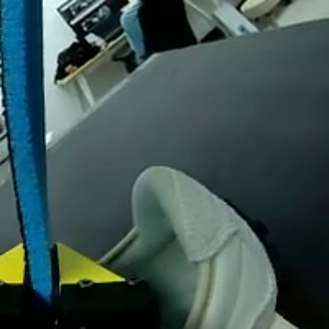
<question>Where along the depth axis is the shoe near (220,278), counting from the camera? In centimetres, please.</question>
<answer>approximately 12.0 centimetres</answer>
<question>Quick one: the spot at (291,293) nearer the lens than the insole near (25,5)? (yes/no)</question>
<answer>no</answer>
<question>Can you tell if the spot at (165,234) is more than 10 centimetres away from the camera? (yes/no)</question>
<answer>yes</answer>
